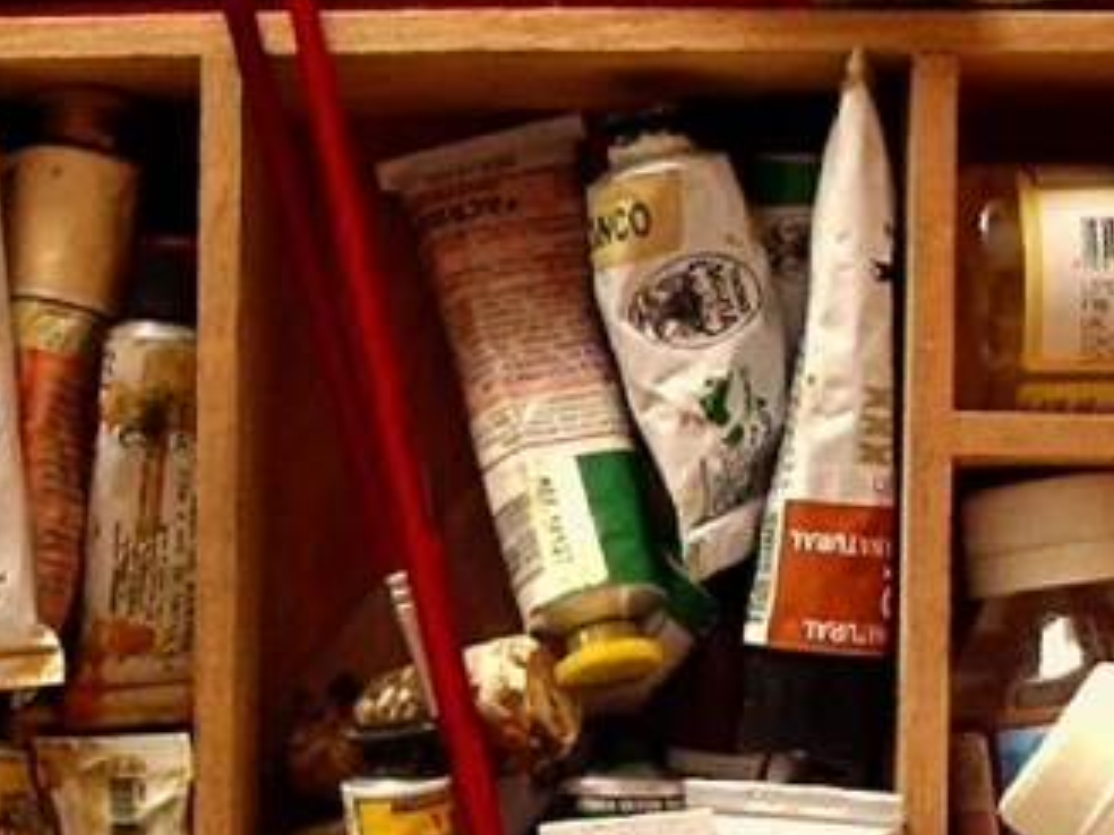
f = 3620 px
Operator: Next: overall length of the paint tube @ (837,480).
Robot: 0.127 m
